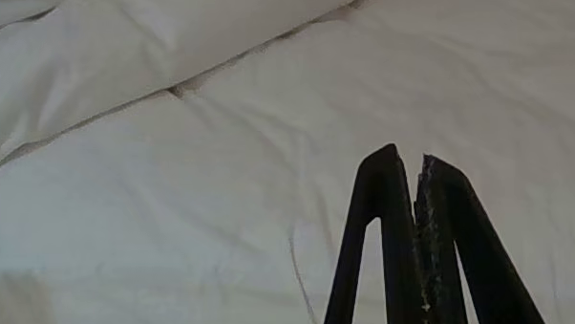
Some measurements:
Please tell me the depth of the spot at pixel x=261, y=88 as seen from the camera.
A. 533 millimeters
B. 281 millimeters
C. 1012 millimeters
A. 533 millimeters
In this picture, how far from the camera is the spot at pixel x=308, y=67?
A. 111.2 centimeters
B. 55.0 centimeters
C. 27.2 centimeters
B. 55.0 centimeters
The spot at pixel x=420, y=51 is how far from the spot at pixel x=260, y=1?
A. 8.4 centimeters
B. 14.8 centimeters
B. 14.8 centimeters
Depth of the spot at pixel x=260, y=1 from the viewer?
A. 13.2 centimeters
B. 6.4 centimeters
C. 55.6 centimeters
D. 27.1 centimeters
C. 55.6 centimeters
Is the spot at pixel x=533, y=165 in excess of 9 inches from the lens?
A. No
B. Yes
B. Yes
